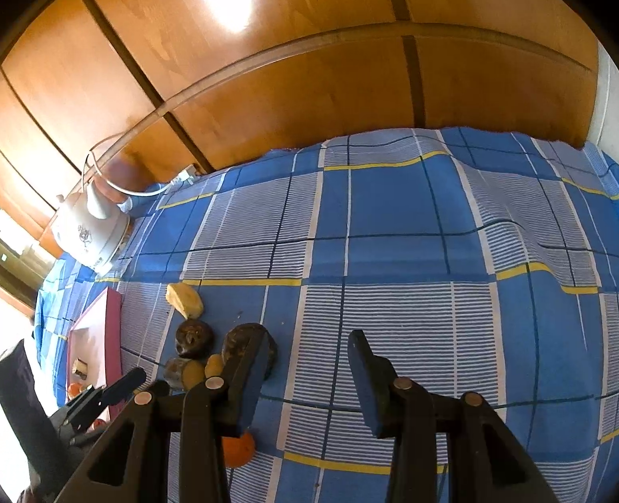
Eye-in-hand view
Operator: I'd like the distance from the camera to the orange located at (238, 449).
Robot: ~0.131m
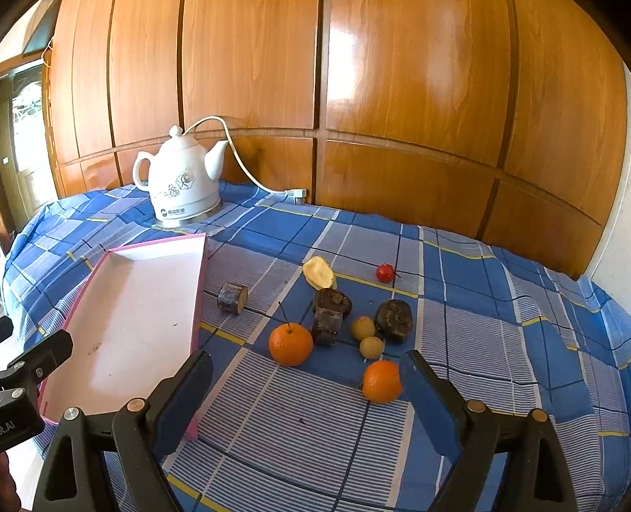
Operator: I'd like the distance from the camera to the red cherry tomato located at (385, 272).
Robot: ~0.343m
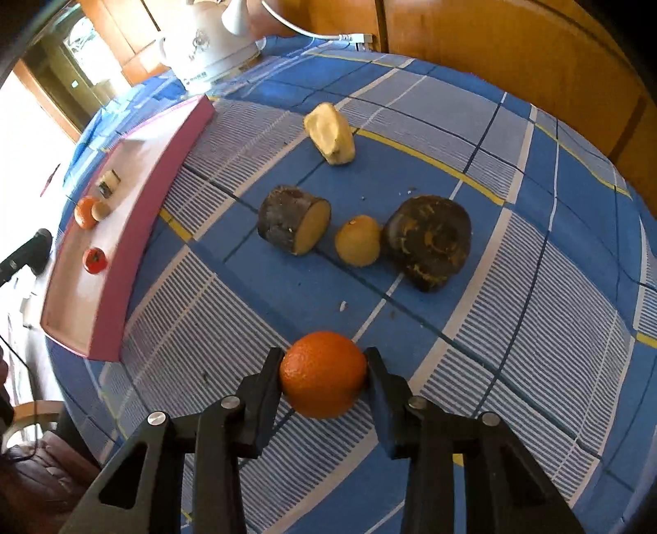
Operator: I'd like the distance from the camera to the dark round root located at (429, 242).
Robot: ~0.113m
